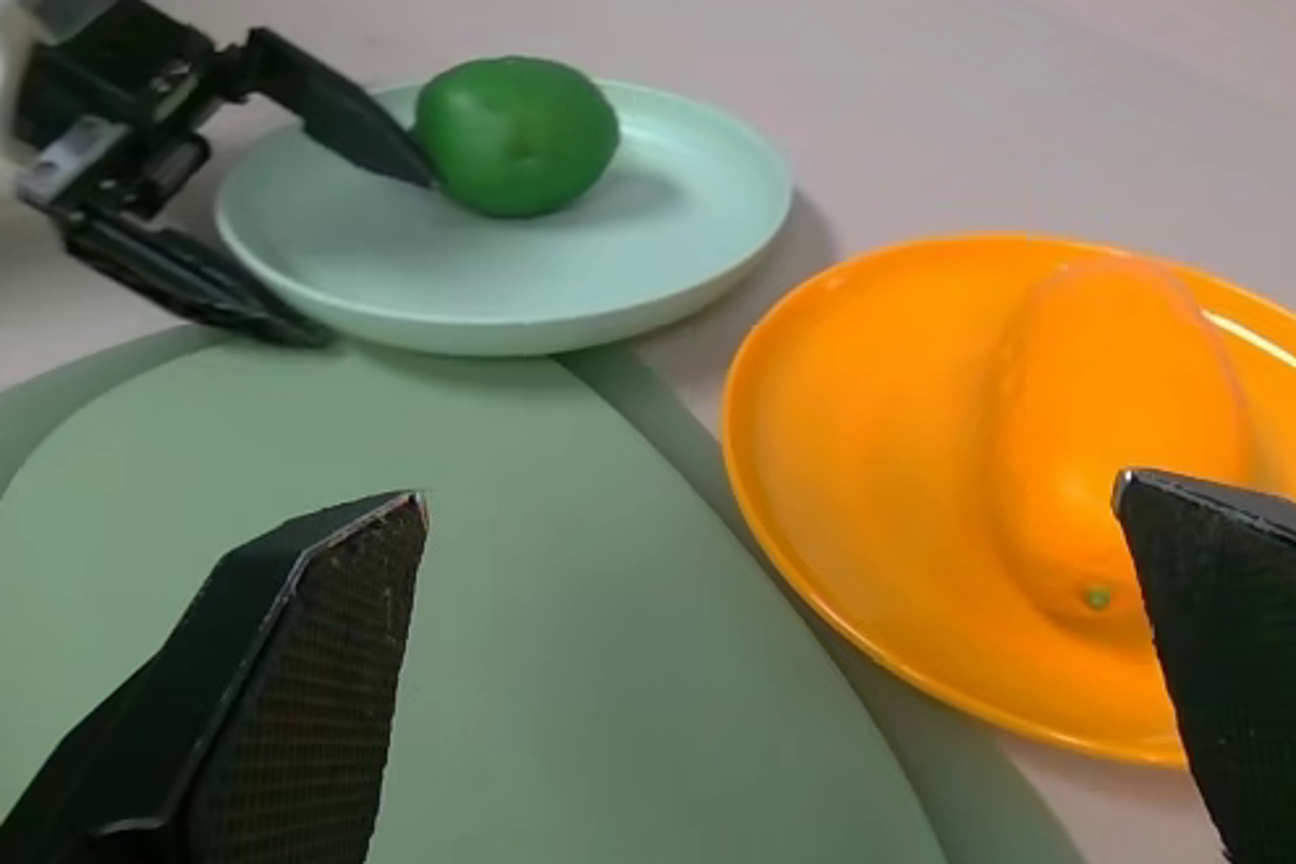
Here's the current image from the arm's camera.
Question: Hey, how wide's the green lime at (519,134)?
Answer: 6.9 centimeters

Question: How much distance separates the camera from the green lime at (519,134)?
Answer: 33.8 centimeters

